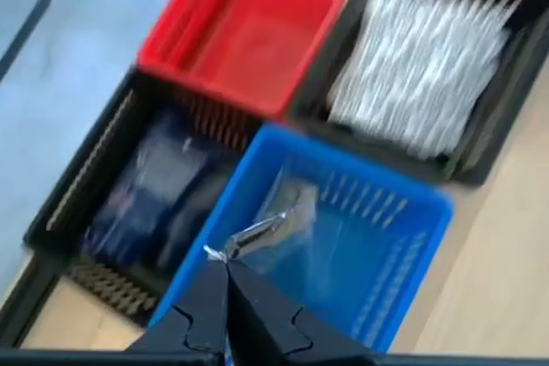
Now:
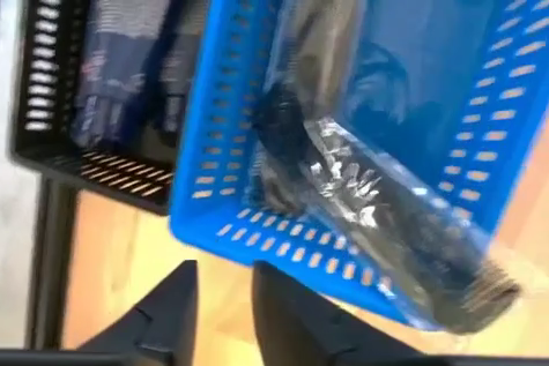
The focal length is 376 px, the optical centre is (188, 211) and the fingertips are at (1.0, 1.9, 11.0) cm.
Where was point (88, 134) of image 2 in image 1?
[101, 246]
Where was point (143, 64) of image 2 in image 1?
[157, 217]
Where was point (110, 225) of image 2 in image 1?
[72, 321]
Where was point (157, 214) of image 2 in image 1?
[122, 322]
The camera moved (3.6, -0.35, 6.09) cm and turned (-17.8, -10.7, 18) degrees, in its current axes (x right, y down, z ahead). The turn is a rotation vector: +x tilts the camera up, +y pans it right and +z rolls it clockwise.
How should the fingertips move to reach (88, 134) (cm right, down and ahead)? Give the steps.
In image 1: (101, 246)
Lens distortion: small
Corrected for the turn = (101, 246) rotated by (17.8, 10.7, -18) degrees = (168, 144)
Disparity in x = 168 - 88 = 80 px
Pixels from centre = 168 - 188 = -20 px
Depth = (focal length × move right - pixels from centre × move ahead) / disparity = (376 × 3.6 - (-20) × 6.09) / 80 = (1353.6 - (-121.8)) / 80 = 1475.4 / 80 = 18.4 cm
Right of the camera = (x - centre x) × depth / focal length = (88 - 188) × 18.4 / 376 = -4.9 cm
Down from the camera = (y - centre y) × depth / focal length = (134 - 211) × 18.4 / 376 = -3.8 cm
From the fingertips = (right, down, depth) - fingertips = (-4.9, -3.8, 18.4) - (1.0, 1.9, 11.0) = (-5.9, -5.7, 7.4) cm
Would closing now pinch that exact spot? no
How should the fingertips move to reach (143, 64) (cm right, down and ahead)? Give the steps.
In image 1: (157, 217)
Lens distortion: small
Corrected for the turn = (157, 217) rotated by (17.8, 10.7, -18) degrees = (212, 97)
Disparity in x = 212 - 143 = 69 px
Pixels from centre = 212 - 188 = 24 px
Depth = (focal length × move right - pixels from centre × move ahead) / disparity = (376 × 3.6 - 24 × 6.09) / 69 = (1353.6 - 146.16) / 69 = 1207.44 / 69 = 17.5 cm
Right of the camera = (x - centre x) × depth / focal length = (143 - 188) × 17.5 / 376 = -2.1 cm
Down from the camera = (y - centre y) × depth / focal length = (64 - 211) × 17.5 / 376 = -6.8 cm
From the fingertips = (right, down, depth) - fingertips = (-2.1, -6.8, 17.5) - (1.0, 1.9, 11.0) = (-3.1, -8.7, 6.5) cm
Would closing now pinch that exact spot? no
